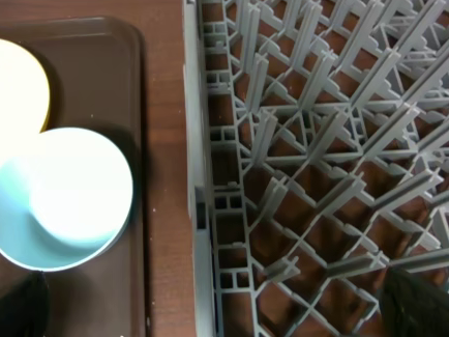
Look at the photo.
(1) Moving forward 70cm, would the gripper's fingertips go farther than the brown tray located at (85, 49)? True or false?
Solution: true
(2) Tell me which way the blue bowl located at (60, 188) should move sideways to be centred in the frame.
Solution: right
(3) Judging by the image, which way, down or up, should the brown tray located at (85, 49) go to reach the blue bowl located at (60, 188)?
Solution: down
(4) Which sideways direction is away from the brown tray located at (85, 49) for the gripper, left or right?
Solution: right
